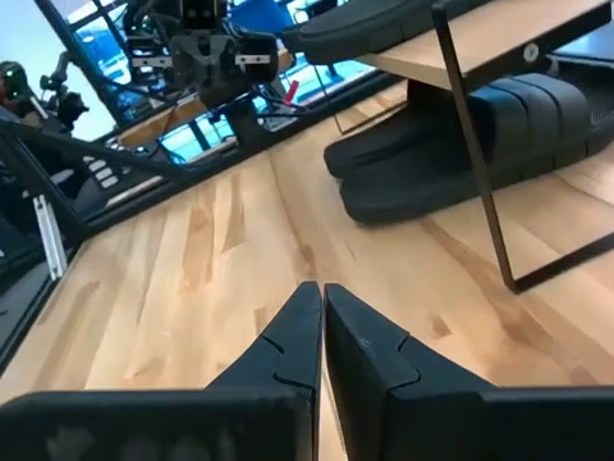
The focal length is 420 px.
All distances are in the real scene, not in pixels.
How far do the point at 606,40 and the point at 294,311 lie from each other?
0.563m

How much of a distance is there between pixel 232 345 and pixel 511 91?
1.011ft

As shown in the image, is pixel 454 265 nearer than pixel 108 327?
Yes

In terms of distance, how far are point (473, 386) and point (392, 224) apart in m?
0.333

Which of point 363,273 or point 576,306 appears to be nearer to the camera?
point 576,306

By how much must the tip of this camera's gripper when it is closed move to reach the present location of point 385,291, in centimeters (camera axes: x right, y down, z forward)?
(5.3, 2.8, 21.3)

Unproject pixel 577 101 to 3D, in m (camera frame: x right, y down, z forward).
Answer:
(0.209, -0.099, 0.330)

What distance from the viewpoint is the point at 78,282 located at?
0.603 metres

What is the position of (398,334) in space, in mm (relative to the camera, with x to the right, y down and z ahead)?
(17, 19, 78)

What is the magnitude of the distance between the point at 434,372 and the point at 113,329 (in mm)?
455

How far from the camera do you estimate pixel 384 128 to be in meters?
0.507

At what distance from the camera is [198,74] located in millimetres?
502

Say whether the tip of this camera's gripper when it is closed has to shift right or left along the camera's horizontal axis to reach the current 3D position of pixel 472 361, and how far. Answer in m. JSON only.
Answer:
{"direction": "right", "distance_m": 0.089}

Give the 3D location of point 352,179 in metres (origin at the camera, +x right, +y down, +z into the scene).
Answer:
(0.045, -0.050, 0.422)

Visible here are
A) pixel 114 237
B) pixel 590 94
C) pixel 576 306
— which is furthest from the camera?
pixel 114 237

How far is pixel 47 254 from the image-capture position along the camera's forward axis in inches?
26.37

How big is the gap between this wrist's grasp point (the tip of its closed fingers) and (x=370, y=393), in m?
0.040

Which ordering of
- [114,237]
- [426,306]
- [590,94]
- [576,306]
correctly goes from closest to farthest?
[576,306]
[426,306]
[590,94]
[114,237]

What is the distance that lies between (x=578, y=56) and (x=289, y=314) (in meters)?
0.520

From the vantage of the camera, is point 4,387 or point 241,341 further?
point 4,387

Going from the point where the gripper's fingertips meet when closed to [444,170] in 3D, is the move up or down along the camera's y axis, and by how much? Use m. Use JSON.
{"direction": "up", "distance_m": 0.071}

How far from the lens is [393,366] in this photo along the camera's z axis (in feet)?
0.217

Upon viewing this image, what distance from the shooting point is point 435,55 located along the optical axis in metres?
0.246

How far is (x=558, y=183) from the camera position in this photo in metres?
0.340

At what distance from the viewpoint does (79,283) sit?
59.6 cm

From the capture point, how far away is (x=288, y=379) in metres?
0.061

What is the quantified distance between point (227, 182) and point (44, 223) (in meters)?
0.321
